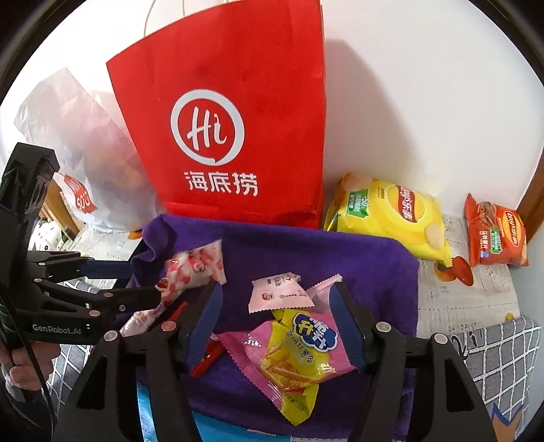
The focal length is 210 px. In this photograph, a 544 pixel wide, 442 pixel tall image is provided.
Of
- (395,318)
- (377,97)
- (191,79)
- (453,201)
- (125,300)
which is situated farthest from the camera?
(453,201)

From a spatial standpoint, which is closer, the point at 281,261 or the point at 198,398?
the point at 198,398

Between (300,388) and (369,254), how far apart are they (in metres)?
0.16

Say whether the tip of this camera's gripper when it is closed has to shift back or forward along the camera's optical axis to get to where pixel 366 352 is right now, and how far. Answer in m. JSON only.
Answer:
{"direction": "back", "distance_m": 0.065}

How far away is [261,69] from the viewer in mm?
123

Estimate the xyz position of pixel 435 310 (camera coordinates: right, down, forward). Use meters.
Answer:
(0.190, 0.094, 0.185)

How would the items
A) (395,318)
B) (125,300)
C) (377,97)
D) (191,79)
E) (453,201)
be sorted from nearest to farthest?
(125,300) → (191,79) → (395,318) → (377,97) → (453,201)

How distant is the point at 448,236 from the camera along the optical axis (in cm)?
25.9

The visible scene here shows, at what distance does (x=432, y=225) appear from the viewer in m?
0.23

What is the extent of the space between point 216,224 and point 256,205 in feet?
0.21

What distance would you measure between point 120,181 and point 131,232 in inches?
4.26

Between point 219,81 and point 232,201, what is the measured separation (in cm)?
13.7

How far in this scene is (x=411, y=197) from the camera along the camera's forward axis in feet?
0.82

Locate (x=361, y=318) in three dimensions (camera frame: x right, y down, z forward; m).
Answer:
(0.036, 0.037, 0.080)

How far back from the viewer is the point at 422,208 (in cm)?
23.9

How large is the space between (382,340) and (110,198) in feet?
1.16

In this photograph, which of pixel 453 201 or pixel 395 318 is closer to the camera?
pixel 395 318

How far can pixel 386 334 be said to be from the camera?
6.7 centimetres

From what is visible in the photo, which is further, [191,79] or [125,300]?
[191,79]

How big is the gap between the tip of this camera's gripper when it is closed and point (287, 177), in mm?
112

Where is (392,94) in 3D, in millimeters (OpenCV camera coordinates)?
(148, -175, 195)

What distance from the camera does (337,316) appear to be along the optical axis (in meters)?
0.10

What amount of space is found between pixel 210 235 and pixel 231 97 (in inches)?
6.93

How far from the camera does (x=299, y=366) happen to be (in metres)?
0.12

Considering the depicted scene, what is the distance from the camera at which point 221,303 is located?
0.360 ft

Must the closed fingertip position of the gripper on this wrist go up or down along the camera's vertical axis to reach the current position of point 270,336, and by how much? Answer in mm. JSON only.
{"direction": "down", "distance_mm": 42}

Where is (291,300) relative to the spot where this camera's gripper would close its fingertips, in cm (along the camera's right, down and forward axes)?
(1.2, 2.0, 3.7)
